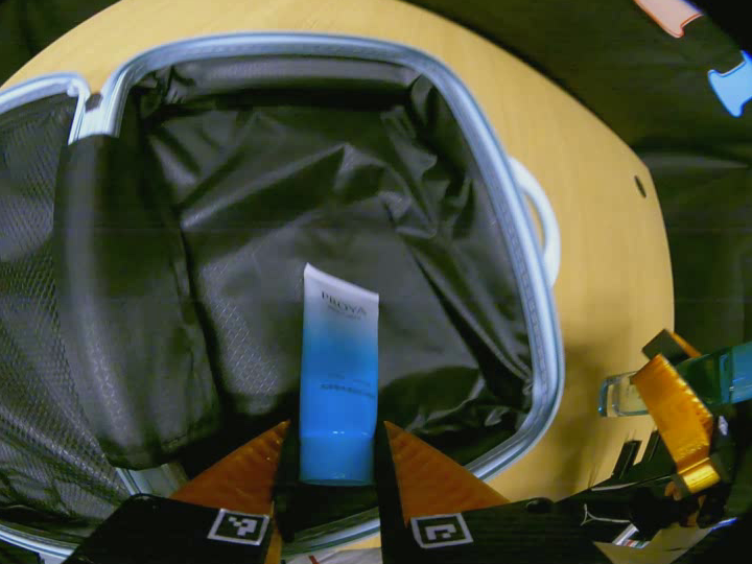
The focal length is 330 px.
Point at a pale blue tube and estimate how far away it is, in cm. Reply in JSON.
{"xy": [337, 393], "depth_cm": 13.8}
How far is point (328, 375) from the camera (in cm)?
14.3
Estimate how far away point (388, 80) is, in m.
0.194
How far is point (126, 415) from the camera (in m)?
0.098
